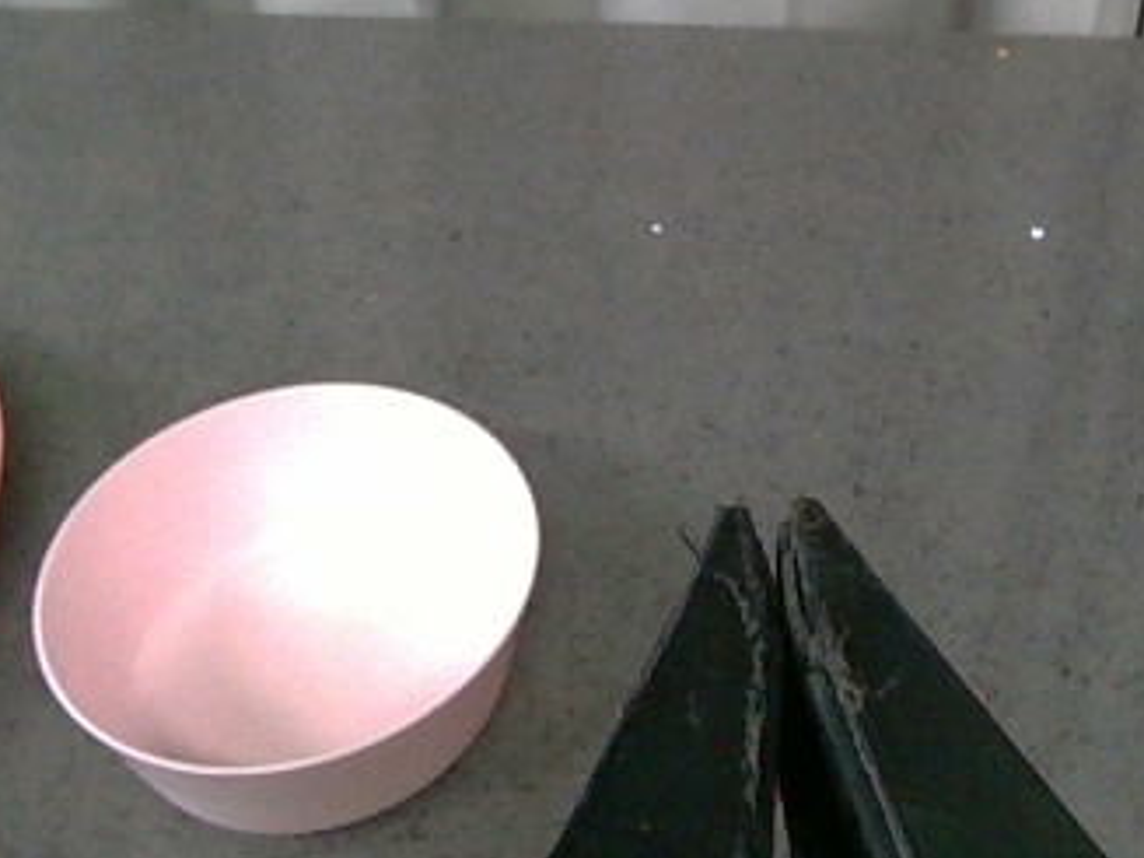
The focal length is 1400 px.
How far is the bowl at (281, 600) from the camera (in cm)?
35.7
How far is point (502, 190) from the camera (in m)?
0.562
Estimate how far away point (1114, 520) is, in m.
0.412
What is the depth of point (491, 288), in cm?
50.7
